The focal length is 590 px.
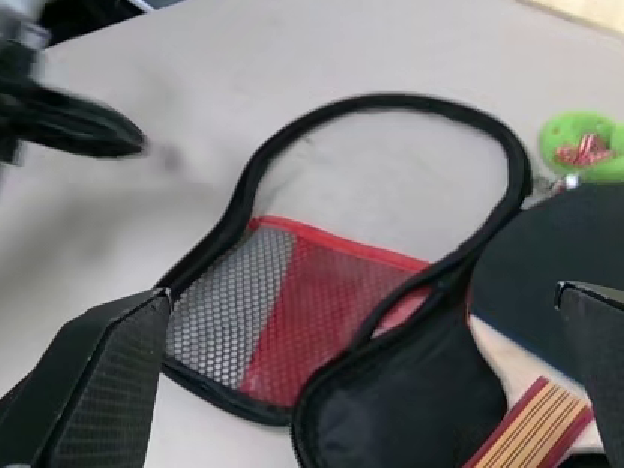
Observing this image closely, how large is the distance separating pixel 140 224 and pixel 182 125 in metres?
0.11

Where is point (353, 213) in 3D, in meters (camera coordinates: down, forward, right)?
(-0.012, 0.360, 0.025)

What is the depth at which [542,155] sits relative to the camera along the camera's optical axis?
373mm

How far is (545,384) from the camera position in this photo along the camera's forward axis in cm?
24.1

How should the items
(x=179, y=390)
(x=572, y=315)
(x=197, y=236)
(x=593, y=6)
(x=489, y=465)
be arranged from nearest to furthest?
(x=572, y=315)
(x=489, y=465)
(x=179, y=390)
(x=197, y=236)
(x=593, y=6)

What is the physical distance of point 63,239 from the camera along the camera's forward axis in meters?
0.37

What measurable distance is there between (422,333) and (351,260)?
2.58 inches

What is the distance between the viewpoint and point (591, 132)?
0.36m

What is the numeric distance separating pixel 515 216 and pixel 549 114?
0.12m

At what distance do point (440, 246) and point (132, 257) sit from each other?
0.18 meters

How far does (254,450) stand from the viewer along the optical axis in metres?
0.26

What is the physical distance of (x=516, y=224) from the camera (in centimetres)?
31.9

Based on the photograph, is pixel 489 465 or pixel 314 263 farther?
pixel 314 263

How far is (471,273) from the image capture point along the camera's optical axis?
1.001 feet

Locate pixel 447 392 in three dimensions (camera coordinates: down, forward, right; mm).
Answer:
(69, 257, 59)

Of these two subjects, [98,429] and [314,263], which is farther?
[314,263]

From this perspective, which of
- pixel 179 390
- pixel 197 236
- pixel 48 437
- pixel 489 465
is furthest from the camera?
pixel 197 236

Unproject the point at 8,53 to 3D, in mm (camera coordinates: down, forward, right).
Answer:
(-98, 318, -165)

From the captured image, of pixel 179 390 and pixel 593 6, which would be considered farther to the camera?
pixel 593 6

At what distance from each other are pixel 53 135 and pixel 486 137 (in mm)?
275

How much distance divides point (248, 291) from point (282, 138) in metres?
0.14

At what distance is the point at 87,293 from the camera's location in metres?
0.33

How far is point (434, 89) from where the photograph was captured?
0.46m
